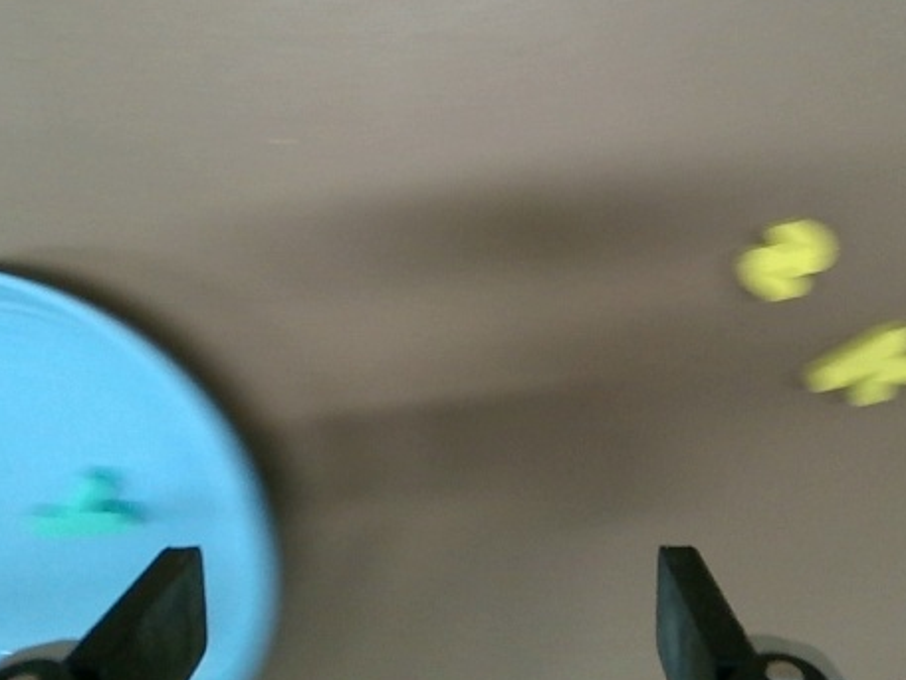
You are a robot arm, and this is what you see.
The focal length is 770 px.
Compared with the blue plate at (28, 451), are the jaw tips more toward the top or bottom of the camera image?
bottom
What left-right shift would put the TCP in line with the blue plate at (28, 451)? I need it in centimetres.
left 14.5 cm
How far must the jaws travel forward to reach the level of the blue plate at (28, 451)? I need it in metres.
approximately 0.096 m
